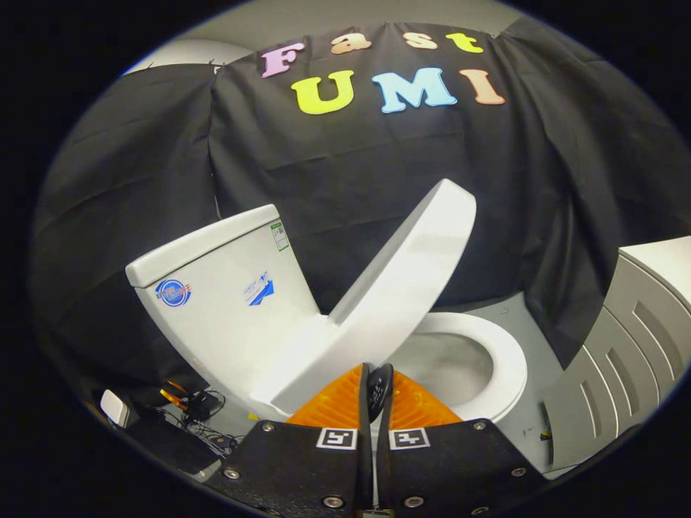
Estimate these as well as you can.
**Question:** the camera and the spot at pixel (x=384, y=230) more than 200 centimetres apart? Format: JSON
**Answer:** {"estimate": false}

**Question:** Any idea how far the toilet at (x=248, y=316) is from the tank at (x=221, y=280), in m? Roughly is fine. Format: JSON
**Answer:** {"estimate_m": 0.09}

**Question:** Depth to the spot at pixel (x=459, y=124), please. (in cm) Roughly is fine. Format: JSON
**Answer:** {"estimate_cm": 89}

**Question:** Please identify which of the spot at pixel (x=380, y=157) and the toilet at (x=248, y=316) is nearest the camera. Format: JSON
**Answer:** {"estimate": "toilet at (x=248, y=316)"}

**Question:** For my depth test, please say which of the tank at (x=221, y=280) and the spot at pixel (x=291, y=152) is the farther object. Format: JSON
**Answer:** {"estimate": "spot at pixel (x=291, y=152)"}

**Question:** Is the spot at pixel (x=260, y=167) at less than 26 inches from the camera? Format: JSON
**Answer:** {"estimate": false}

